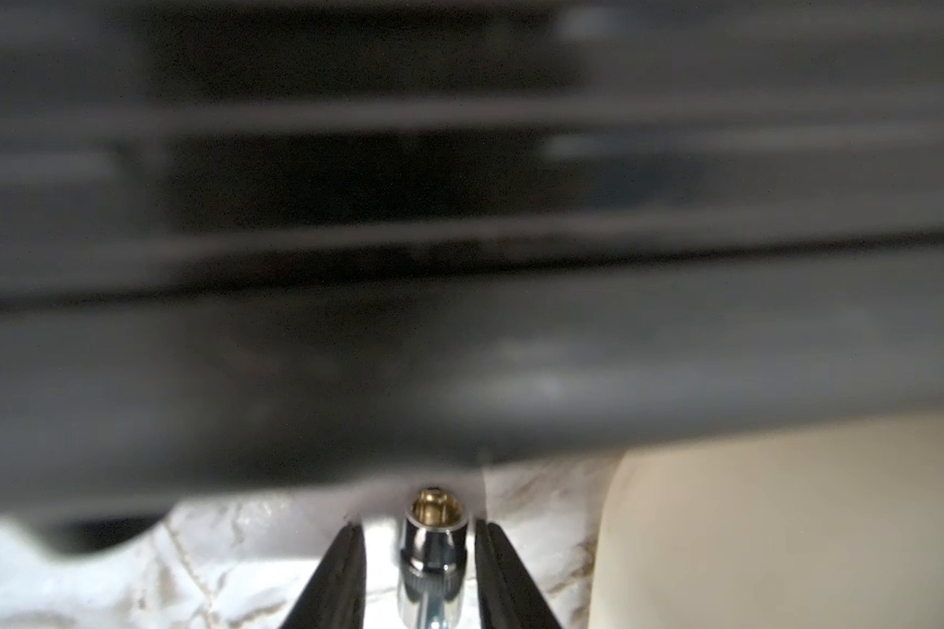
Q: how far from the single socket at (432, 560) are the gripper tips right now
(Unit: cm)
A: The gap is 1.0 centimeters.
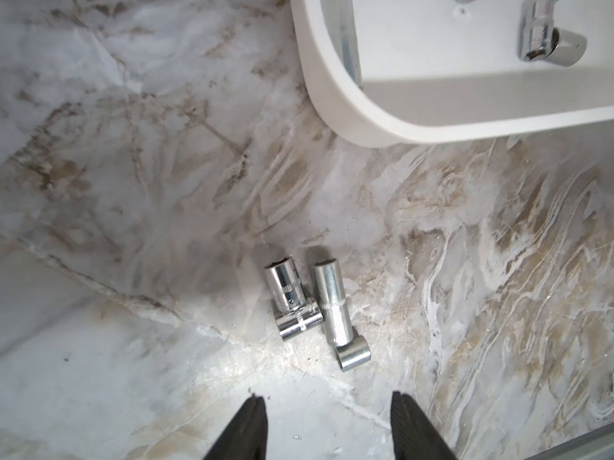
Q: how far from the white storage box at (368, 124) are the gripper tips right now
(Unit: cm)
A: The gap is 9.8 centimeters.
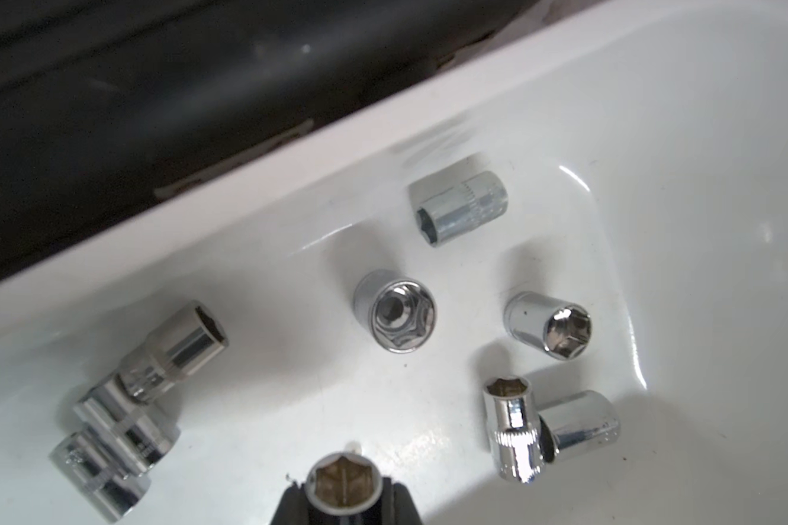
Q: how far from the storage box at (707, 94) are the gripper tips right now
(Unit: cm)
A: The gap is 11.1 centimeters.
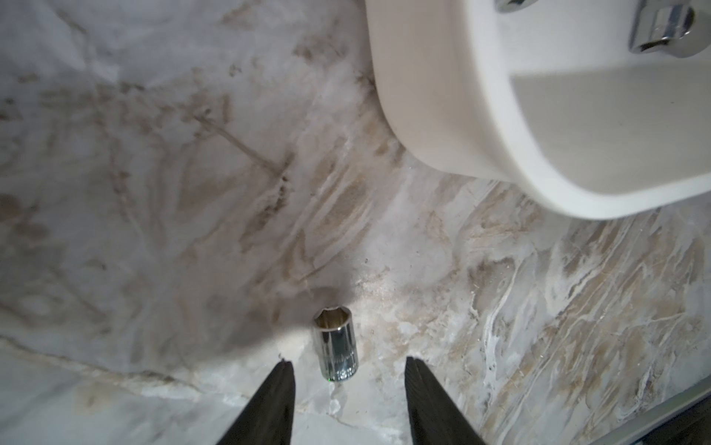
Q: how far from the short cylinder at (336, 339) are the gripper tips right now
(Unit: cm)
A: The gap is 1.4 centimeters.
